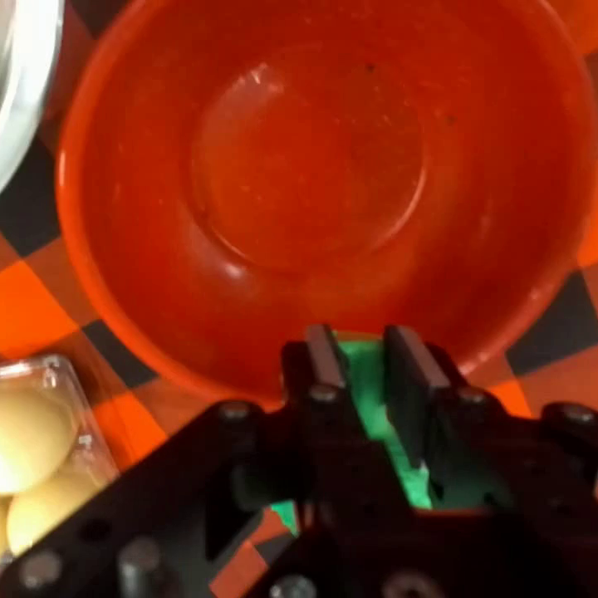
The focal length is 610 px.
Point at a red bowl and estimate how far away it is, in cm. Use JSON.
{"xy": [331, 152], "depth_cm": 23.3}
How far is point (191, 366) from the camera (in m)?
0.225
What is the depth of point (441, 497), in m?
0.128
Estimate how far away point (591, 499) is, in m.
0.091
